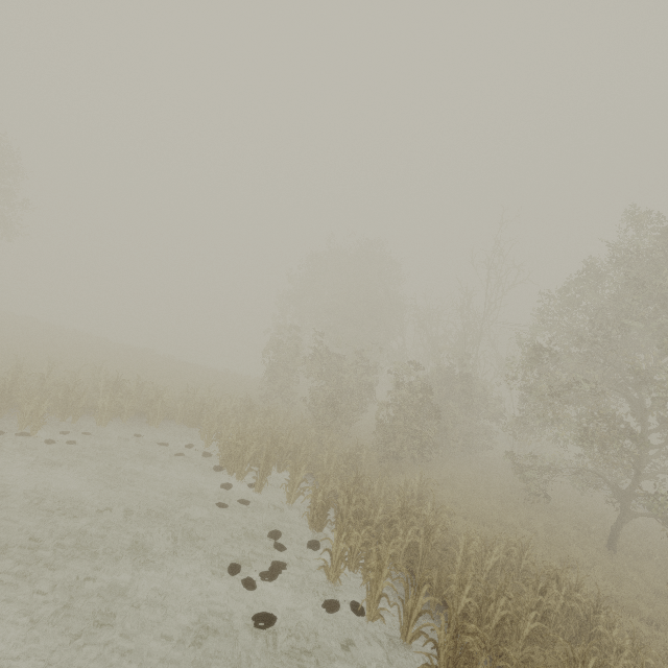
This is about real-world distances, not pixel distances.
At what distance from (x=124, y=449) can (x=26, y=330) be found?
20266mm

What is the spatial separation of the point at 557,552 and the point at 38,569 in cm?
1587

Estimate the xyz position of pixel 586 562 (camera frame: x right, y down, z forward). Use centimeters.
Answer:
(974, 881, 1291)

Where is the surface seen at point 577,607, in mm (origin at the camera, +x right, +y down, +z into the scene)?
(6248, 7024, 8562)

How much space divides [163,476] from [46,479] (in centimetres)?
324

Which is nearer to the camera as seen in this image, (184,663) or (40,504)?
(184,663)

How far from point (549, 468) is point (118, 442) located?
2067cm

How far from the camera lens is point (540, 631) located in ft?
26.1

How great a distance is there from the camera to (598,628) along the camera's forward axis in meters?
7.73

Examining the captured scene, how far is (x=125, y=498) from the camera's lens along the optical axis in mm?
10219

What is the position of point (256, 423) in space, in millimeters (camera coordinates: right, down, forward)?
(-3634, 4171, 15609)

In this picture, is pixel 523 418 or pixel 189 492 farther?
pixel 523 418

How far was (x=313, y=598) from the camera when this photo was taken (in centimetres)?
837

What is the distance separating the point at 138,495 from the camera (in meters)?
10.5

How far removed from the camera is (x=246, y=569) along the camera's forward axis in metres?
8.76

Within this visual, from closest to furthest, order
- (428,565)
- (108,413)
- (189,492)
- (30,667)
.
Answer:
1. (30,667)
2. (428,565)
3. (189,492)
4. (108,413)

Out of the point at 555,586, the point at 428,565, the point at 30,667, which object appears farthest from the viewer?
the point at 428,565

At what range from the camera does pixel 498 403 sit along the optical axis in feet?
74.3

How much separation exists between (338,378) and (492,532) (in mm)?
10664

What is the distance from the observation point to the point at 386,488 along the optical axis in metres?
12.0

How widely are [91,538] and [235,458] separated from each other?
4.76 metres

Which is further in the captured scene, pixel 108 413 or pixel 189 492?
pixel 108 413
